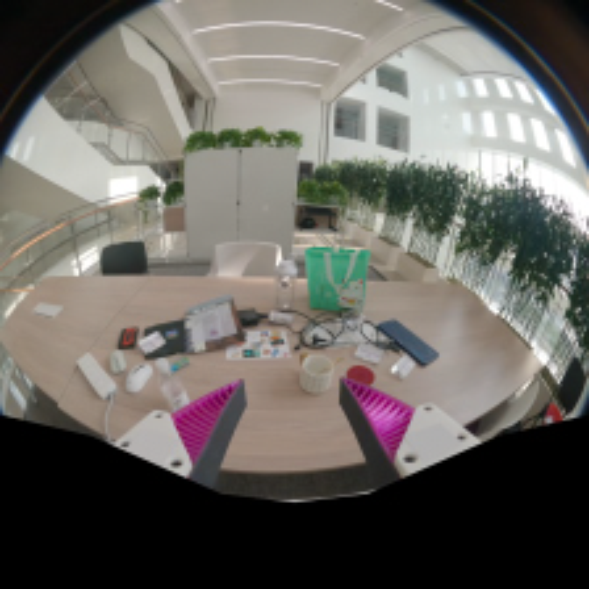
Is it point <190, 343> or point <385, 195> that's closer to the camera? point <190, 343>
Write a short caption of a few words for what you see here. Cluttered table in a bright, plant-lined atrium
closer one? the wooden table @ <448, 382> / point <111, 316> the wooden table @ <448, 382>
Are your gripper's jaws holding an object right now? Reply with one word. No
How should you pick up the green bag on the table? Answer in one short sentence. Grasp it by its handles and lift slowly so nothing inside spills out.
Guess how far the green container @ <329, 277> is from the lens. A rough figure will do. 0.9 metres
